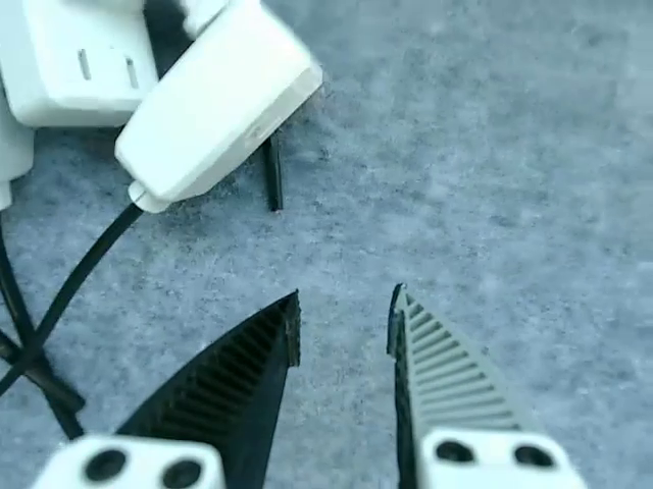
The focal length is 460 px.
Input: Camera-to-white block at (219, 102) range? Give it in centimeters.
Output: 9.7 cm.
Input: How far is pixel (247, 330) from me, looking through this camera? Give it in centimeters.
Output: 11.0 cm.
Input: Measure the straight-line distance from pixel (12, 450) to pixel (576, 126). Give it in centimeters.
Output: 20.4 cm.
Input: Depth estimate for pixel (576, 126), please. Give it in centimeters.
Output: 12.7 cm.
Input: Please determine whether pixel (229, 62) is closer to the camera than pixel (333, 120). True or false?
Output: True.
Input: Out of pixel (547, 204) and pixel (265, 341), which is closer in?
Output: Pixel (265, 341).
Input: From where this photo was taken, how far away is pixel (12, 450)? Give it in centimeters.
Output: 15.4 cm.
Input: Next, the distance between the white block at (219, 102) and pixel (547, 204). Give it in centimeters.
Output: 9.4 cm.
